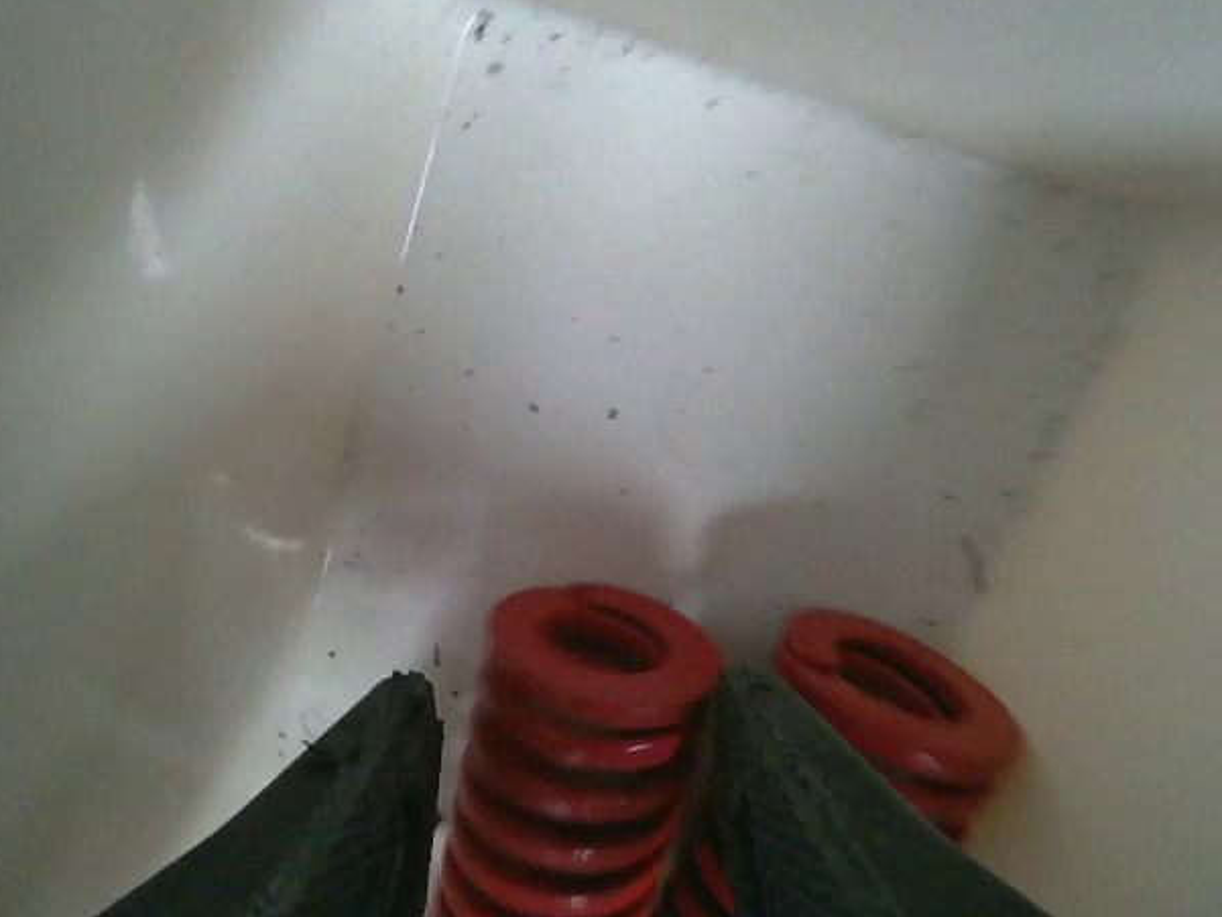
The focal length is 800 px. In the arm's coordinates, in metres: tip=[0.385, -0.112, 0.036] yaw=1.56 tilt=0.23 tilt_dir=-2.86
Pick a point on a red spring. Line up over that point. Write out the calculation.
Red spring: at (596, 763)
Where the gripper would land: (590, 750)
Error right in the image ≈ 0.001 m
Error up in the image ≈ 0.000 m
Image right, in the arm's axes = (cos(yaw), sin(yaw)) = (cos(1.56), sin(1.56)) = (0.011, 1.000)
Image up, in the arm's axes = (-sin(yaw), cos(yaw)) = (-1.000, 0.011)
Move = error right × image right + error up × image up = 0.001 × (0.011, 1.000) + 0.000 × (-1.000, 0.011) = (0.000, 0.001) m
Goal = tip + move = (0.385, -0.112) + (0.000, 0.001) = (0.385, -0.111) m
Length of the move = √(0.000² + 0.001²) = 0.001 m
Lined up before moving (within 0.02 m)? 0.001 < 0.02, so yes
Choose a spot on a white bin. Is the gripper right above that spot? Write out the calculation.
White bin: at (364, 306)
Where the gripper would land: (590, 750)
Error right in the image ≈ -0.032 m
Error up in the image ≈ 0.053 m
Image right, in the arm's axes = (cos(yaw), sin(yaw)) = (cos(1.56), sin(1.56)) = (0.011, 1.000)
Image up, in the arm's axes = (-sin(yaw), cos(yaw)) = (-1.000, 0.011)
Move = error right × image right + error up × image up = -0.032 × (0.011, 1.000) + 0.053 × (-1.000, 0.011) = (-0.053, -0.031) m
Goal = tip + move = (0.385, -0.112) + (-0.053, -0.031) = (0.332, -0.143) m
Length of the move = √((-0.053)² + (-0.031)²) = 0.061 m
Lined up (within 0.02 m)? 0.061 ≥ 0.02, so no
